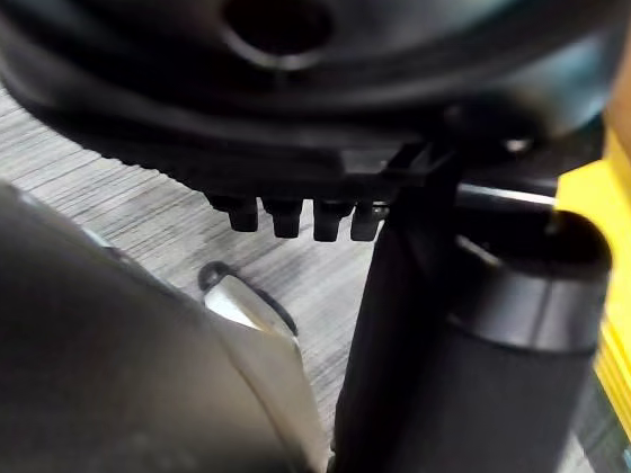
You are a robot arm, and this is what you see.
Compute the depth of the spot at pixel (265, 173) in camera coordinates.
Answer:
2.7 in.
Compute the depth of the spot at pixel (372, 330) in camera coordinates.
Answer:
2.3 in.
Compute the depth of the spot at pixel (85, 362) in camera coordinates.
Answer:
2.5 in.
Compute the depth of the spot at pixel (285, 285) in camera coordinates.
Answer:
23.5 in.
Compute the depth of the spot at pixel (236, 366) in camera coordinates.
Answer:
4.4 in.
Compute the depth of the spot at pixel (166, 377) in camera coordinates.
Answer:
3.0 in.
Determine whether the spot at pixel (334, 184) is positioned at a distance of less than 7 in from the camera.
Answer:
Yes.
